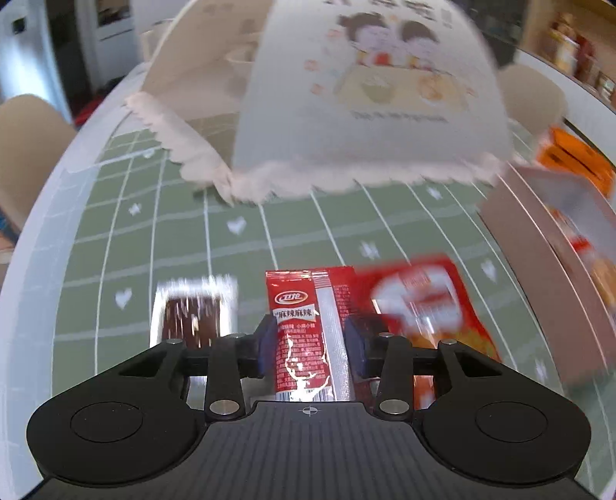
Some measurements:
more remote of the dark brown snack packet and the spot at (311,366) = dark brown snack packet
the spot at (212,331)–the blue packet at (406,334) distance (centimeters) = not in frame
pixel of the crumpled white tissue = not in the image
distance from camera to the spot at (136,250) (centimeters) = 21
